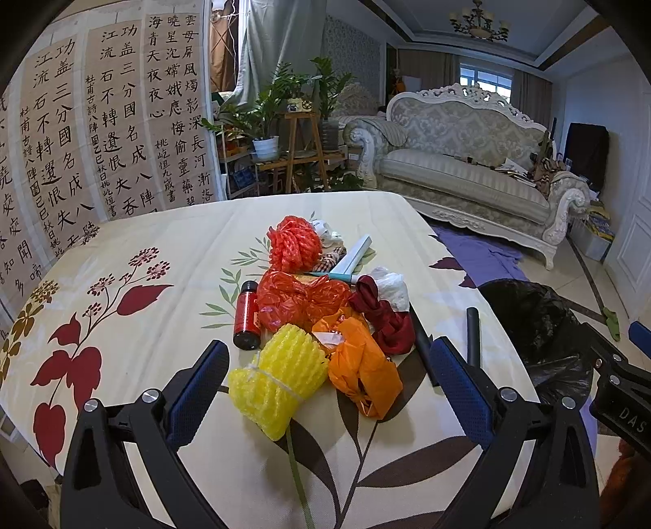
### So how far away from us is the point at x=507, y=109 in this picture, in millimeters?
Roughly 1449 millimeters

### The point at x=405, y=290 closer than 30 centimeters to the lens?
Yes

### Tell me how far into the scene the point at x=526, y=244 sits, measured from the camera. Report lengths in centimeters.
Roughly 133.3 centimeters

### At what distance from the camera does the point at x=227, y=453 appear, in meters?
Roughly 0.126 meters

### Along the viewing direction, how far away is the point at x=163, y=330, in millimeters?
Roughly 208 millimeters

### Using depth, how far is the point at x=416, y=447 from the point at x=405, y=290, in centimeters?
Roughly 13.0 centimeters

